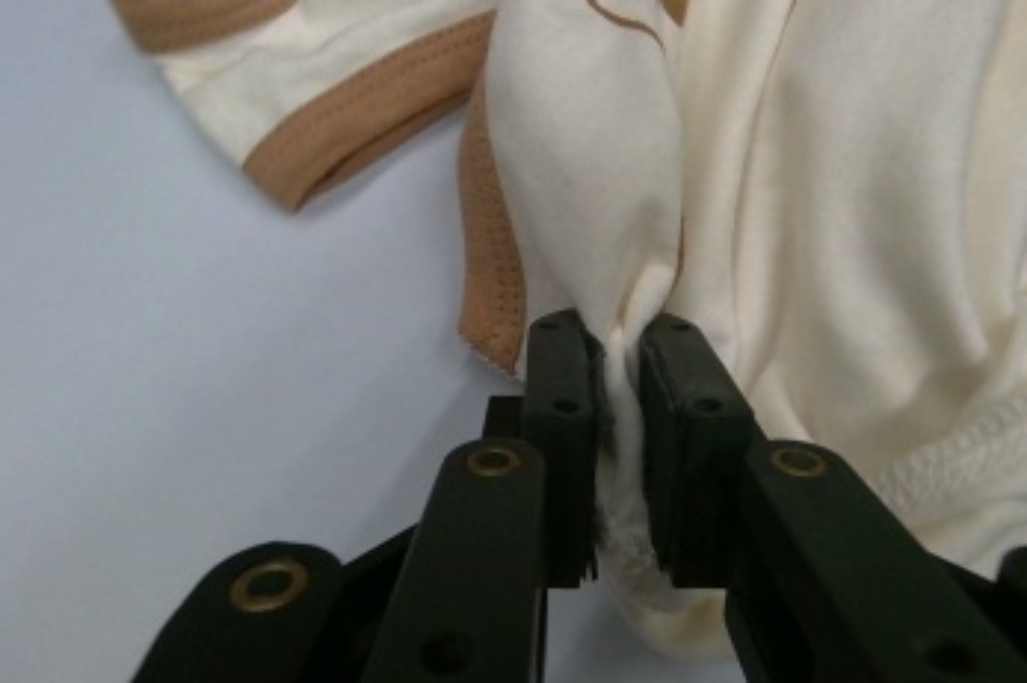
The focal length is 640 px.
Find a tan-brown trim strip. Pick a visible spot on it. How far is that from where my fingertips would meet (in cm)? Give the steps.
Where the fingertips would meet: pixel (617, 397), depth ≈ 11.4 cm
Tan-brown trim strip: pixel (398, 96), depth ≈ 11.9 cm
Forward = object depth - fingertip depth = 11.9 - 11.4 = 0.5 cm
Right of the fingertips ≈ -4.0 cm
Down from the fingertips ≈ -5.6 cm
Distance = √(forward² + right² + down²) = √(0.5² + (-4.0)² + (-5.6)²) = 6.9 cm
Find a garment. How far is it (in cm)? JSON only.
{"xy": [868, 181], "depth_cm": 11.0}
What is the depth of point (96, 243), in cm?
12.2
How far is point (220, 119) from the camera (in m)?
0.13
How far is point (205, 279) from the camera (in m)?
0.12
